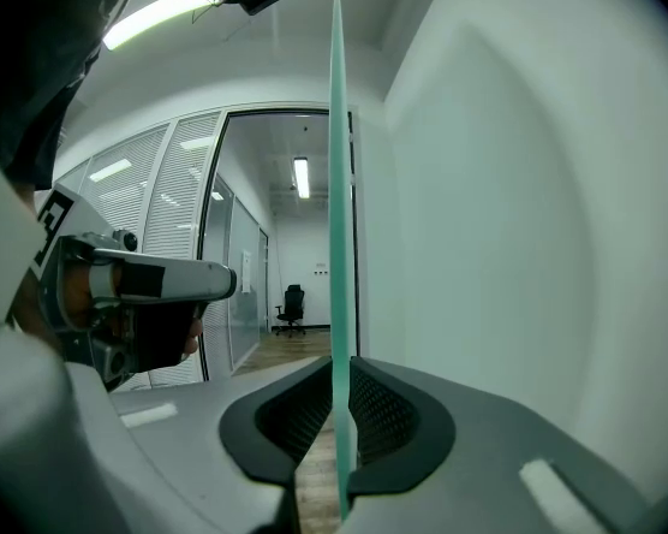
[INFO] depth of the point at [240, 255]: 91.9 inches
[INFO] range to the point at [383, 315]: 33.7 inches
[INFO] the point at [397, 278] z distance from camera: 34.7 inches
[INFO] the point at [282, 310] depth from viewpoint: 150.9 inches
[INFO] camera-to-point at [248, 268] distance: 101.7 inches
